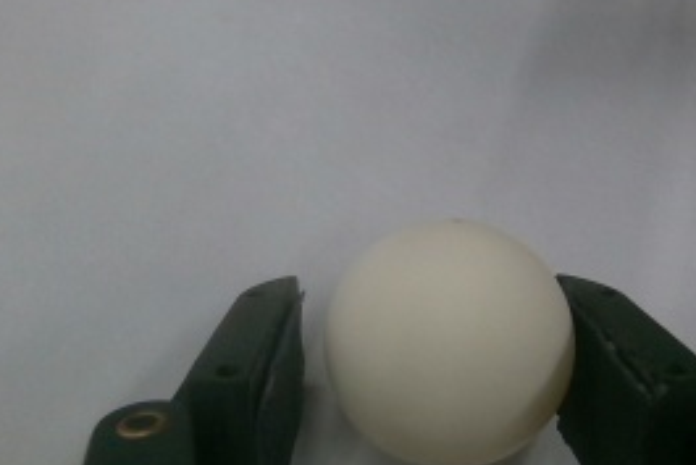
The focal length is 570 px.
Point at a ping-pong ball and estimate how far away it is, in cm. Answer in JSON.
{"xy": [450, 342], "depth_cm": 7.0}
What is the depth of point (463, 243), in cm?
7.7
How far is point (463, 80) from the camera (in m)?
0.164
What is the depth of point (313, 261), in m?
0.125
